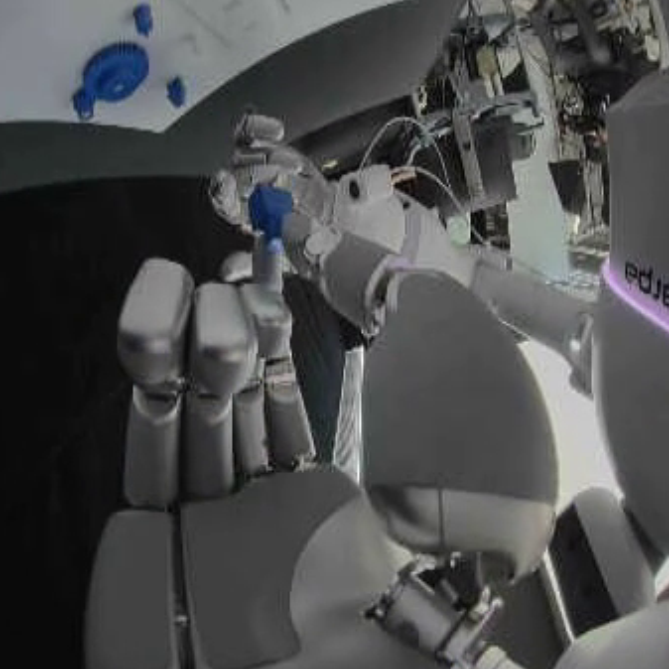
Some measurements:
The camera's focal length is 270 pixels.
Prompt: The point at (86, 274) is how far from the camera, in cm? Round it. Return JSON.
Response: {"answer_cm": 51}

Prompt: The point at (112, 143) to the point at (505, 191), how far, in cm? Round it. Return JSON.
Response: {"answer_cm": 149}

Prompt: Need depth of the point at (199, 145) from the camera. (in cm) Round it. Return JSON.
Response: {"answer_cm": 43}

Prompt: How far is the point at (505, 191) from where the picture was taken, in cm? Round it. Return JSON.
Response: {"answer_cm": 111}

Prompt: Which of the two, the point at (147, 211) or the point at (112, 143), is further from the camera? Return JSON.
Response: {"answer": "point at (147, 211)"}

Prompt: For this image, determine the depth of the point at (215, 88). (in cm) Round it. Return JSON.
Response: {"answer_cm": 27}

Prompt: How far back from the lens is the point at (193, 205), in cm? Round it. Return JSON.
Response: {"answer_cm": 108}

